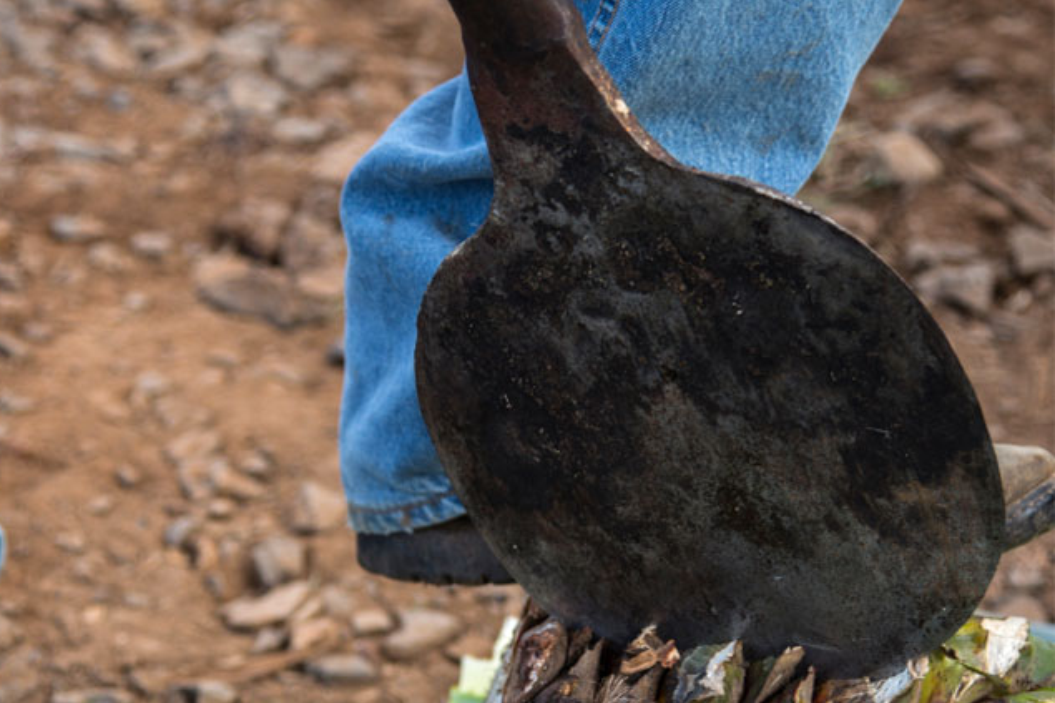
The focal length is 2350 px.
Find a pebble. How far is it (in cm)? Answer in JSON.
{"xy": [253, 291], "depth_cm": 182.4}
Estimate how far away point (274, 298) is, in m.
1.81
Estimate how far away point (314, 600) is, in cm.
151.7
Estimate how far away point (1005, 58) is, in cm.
204.4
